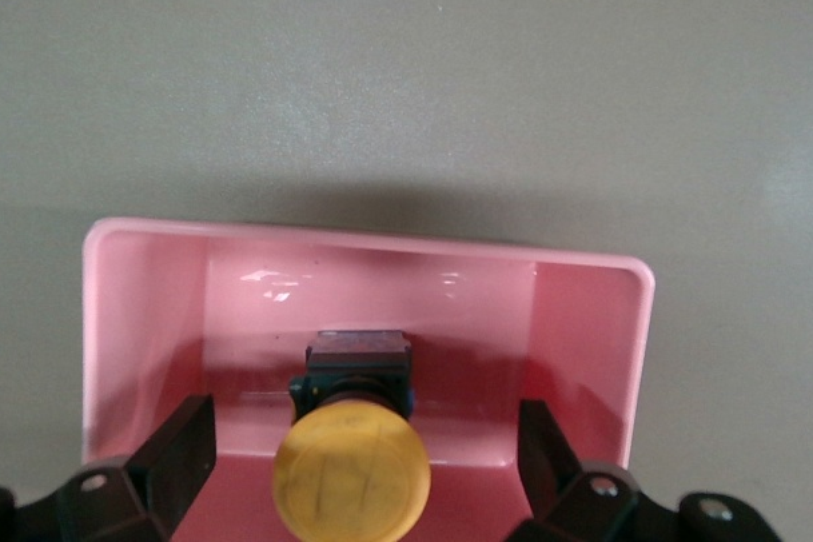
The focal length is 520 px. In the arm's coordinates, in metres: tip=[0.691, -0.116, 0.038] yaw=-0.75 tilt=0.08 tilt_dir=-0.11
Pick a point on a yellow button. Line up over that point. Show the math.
Yellow button: pixel (351, 475)
Spot straight below the gripper: (371, 411)
Error right in the image ≈ -0.005 m
Error up in the image ≈ 0.001 m
Image right, in the arm's axes = (cos(yaw), sin(yaw)) = (cos(-0.75), sin(-0.75)) = (0.732, -0.682)
Image up, in the arm's axes = (-sin(yaw), cos(yaw)) = (0.682, 0.732)
Move = error right · image right + error up · image up = -0.005 · (0.732, -0.682) + 0.001 · (0.682, 0.732) = (-0.003, 0.004) m
Target = tip + move = (0.691, -0.116) + (-0.003, 0.004) = (0.688, -0.112) m
Length of the move = √((-0.003)² + 0.004²) = 0.005 m
Lined up already (within 0.02 m)? 0.005 < 0.02, so yes
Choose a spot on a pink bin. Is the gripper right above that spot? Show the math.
Pink bin: pixel (148, 302)
Spot straight below the gripper: (371, 411)
Error right in the image ≈ -0.064 m
Error up in the image ≈ 0.038 m
Image right, in the arm's axes = (cos(yaw), sin(yaw)) = (cos(-0.75), sin(-0.75)) = (0.732, -0.682)
Image up, in the arm's axes = (-sin(yaw), cos(yaw)) = (0.682, 0.732)
Move = error right · image right + error up · image up = -0.064 · (0.732, -0.682) + 0.038 · (0.682, 0.732) = (-0.021, 0.071) m
Target = tip + move = (0.691, -0.116) + (-0.021, 0.071) = (0.670, -0.045) m
Length of the move = √((-0.021)² + 0.071²) = 0.074 m
Lined up (within 0.02 m)? 0.074 ≥ 0.02, so no
